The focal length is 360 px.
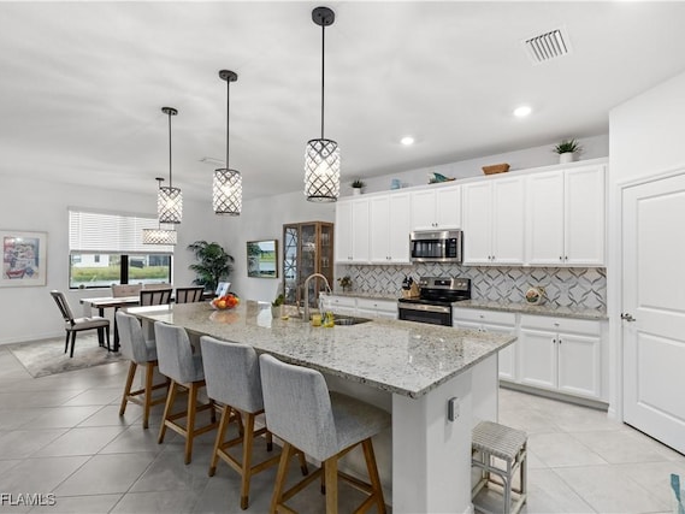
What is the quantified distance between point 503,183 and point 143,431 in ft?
13.9

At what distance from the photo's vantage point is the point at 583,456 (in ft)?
8.02

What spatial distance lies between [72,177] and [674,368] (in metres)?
7.95

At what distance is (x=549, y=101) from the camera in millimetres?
2936

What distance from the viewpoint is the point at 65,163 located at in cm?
514

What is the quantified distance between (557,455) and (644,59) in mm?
2794

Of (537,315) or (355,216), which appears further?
(355,216)

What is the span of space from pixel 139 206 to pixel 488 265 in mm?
6685

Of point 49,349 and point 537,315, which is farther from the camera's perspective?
point 49,349

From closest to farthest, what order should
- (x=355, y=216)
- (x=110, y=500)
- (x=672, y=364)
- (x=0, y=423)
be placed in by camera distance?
(x=110, y=500) < (x=672, y=364) < (x=0, y=423) < (x=355, y=216)

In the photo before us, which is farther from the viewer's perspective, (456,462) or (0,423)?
(0,423)

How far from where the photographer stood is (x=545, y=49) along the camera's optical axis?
222 centimetres

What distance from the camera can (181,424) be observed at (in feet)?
10.1

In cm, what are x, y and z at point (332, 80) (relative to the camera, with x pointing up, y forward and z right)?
(134, 269, -7)

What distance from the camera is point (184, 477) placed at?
2.29 metres

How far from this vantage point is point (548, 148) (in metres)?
4.00

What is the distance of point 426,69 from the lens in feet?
8.24

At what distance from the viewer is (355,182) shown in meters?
5.66

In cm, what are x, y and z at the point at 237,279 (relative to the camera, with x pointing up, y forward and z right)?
(-52, 827, -239)

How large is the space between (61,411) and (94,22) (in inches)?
127

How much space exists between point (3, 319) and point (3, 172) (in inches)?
91.3

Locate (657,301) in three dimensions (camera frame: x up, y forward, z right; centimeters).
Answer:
(-34, 265, 245)

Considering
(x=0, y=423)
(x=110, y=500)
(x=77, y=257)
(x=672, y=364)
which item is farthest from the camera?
(x=77, y=257)
